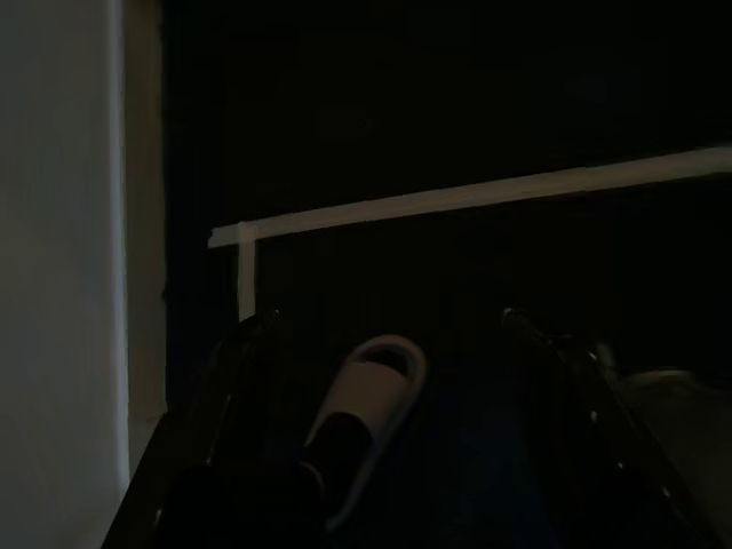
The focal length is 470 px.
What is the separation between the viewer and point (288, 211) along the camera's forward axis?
0.72m

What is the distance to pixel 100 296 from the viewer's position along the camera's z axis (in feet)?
2.25

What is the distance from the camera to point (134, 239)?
732 mm

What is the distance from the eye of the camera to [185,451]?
64 millimetres

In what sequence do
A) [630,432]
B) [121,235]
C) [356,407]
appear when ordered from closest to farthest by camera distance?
[630,432] < [356,407] < [121,235]

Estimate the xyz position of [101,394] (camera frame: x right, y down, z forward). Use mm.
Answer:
(-392, 175, 680)

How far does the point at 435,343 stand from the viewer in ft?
1.99

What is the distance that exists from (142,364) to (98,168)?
30.7 cm

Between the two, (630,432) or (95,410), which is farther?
(95,410)

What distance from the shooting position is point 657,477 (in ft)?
0.20

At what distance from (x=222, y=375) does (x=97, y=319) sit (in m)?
0.72

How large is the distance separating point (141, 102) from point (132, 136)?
0.218 feet

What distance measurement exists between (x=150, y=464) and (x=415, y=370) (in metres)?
0.55

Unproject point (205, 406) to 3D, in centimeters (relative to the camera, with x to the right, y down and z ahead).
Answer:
(-2.4, 1.9, 6.8)

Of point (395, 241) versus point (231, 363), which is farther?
point (395, 241)

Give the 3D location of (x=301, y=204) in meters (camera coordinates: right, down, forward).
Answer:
(-0.103, -0.107, 0.711)

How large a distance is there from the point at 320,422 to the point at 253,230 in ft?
1.08

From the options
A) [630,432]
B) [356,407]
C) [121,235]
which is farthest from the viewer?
[121,235]

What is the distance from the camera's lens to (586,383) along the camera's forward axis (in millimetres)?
75

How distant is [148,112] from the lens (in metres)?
0.78

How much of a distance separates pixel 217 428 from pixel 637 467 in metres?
0.06

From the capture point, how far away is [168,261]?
0.78 meters
